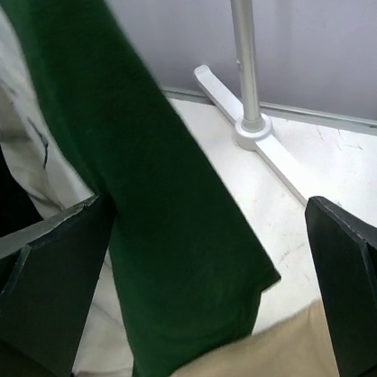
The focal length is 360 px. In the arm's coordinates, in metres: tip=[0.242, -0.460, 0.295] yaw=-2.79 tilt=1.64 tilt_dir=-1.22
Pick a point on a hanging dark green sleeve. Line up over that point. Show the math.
Hanging dark green sleeve: pixel (165, 216)
Going straight down, the gripper lands at: (240, 371)
Gap right in the image ≈ -0.018 m
Gap up in the image ≈ -0.002 m
Image right, in the arm's axes = (cos(yaw), sin(yaw)) = (cos(-2.79), sin(-2.79)) = (-0.939, -0.344)
Image up, in the arm's axes = (-sin(yaw), cos(yaw)) = (0.344, -0.939)
Move = gap right × image right + gap up × image up = -0.018 × (-0.939, -0.344) + (-0.002) × (0.344, -0.939) = (0.016, 0.008) m
Goal = tip + move = (0.242, -0.460) + (0.016, 0.008) = (0.258, -0.452) m
Distance to move = √(0.016² + 0.008²) = 0.018 m
Lined up already (within 0.02 m)? 0.018 < 0.02, so yes
